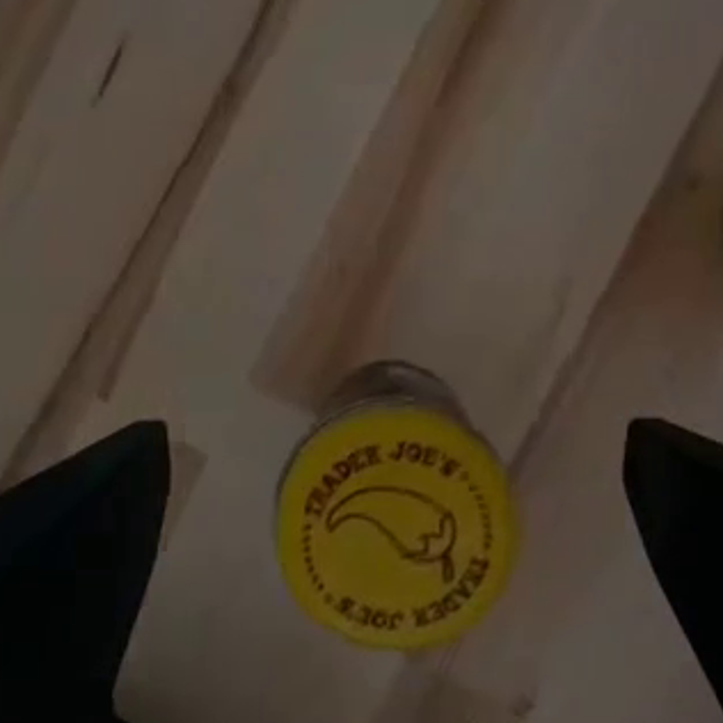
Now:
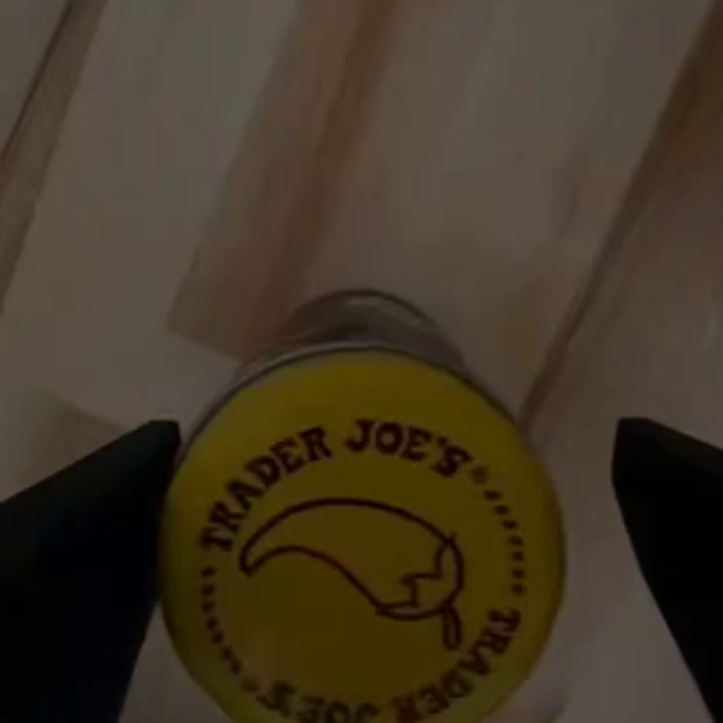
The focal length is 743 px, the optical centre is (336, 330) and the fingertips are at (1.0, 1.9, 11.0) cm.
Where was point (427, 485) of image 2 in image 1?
[435, 481]
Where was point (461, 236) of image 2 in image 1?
[475, 327]
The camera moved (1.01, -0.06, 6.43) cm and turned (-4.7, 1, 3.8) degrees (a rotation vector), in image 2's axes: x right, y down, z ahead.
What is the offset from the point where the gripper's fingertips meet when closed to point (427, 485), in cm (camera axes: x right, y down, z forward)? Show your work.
Same point in image 1: (435, 481)
Lens distortion: small
With the camera's turn undone = (435, 481) rotated by (4.7, -1, -3.8) degrees = (428, 412)
Parallax in y = 412 − 485 = -73 px
Pixels from centre = 412 − 330 = 82 px
Depth = (focal length × move down − pixels from centre × move ahead) ÷ parallax = (743 × (-0.06) − 82 × 6.43) ÷ (-73) = (-44.58 − 527.26) ÷ (-73) = -571.84 ÷ (-73) = 7.8 cm
Right of the camera = (x − centre x) × depth ÷ focal length = (427 − 336) × 7.8 ÷ 743 = 1.0 cm
Down from the camera = (y − centre y) × depth ÷ focal length = (485 − 330) × 7.8 ÷ 743 = 1.6 cm
From the fingertips = (right, down, depth) − fingertips = (1.0, 1.6, 7.8) − (1.0, 1.9, 11.0) = (0.0, -0.3, -3.2) cm
If I closed now, would that point be between the fingertips? maybe
